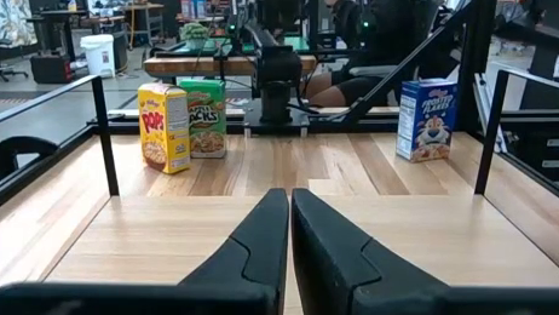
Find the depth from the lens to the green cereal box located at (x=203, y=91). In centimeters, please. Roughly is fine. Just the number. 62
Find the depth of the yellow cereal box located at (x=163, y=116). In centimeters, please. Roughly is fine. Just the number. 58
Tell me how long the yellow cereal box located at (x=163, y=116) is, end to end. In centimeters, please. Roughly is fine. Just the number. 14
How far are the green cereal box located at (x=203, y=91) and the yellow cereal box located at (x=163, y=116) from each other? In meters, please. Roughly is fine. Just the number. 0.08
